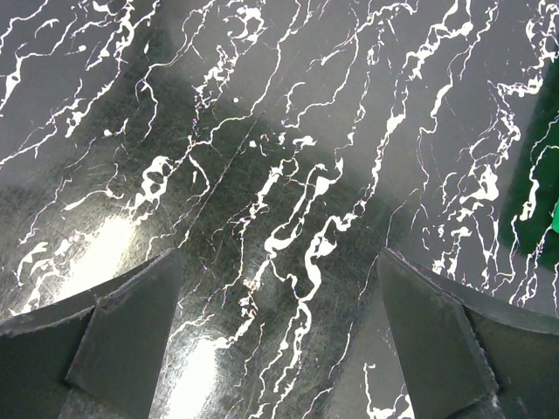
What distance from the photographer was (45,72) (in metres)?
0.32

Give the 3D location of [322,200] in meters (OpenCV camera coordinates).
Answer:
(0.039, -0.013, 0.340)

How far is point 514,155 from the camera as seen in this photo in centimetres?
38.5

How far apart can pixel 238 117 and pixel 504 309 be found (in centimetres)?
30.1

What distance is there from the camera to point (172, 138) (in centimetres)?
32.8

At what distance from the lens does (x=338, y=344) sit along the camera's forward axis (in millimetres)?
319

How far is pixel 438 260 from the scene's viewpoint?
0.35m

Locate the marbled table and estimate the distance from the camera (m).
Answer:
(288, 130), 0.347 m

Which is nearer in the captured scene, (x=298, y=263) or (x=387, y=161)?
(x=298, y=263)

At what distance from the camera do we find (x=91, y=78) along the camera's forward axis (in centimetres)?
32.5

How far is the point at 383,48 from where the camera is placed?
1.252 feet

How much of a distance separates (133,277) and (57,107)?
0.29 meters

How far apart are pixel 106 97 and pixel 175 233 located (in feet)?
0.48

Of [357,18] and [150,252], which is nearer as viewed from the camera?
[150,252]

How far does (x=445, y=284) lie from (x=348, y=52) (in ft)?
1.10

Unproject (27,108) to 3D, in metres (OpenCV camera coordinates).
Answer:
(-0.235, -0.096, 0.311)

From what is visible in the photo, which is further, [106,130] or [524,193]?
[524,193]

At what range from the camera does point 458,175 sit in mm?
369
